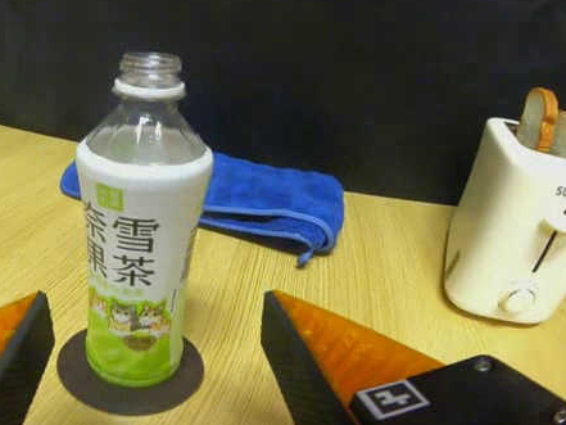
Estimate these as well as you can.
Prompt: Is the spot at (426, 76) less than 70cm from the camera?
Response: Yes.

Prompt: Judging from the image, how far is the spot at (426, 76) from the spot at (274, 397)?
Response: The segment joining the spot at (426, 76) and the spot at (274, 397) has a length of 36.5cm.

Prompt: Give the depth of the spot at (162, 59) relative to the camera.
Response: The spot at (162, 59) lies at roughly 13.8cm from the camera.

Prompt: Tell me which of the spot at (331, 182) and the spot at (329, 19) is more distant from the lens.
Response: Looking at the spot at (331, 182) and the spot at (329, 19), the one further back is the spot at (331, 182).

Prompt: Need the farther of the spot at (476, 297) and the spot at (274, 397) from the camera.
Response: Of the pair the spot at (476, 297) and the spot at (274, 397), the one farther out is the spot at (476, 297).

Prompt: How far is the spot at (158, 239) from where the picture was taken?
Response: The spot at (158, 239) lies at roughly 15.4cm from the camera.

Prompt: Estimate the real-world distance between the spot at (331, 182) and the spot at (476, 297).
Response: Between the spot at (331, 182) and the spot at (476, 297), the distance is 23.0cm.

